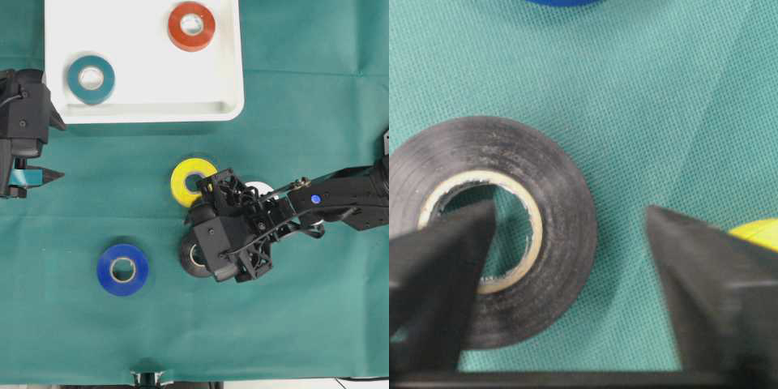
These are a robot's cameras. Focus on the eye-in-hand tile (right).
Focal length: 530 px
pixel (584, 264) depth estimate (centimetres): 15.9
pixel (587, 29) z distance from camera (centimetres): 18.4
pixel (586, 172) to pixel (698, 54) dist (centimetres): 5.9
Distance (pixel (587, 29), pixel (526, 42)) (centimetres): 2.2
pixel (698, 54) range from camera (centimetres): 18.8
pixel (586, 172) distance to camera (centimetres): 18.0
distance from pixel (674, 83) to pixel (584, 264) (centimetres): 7.4
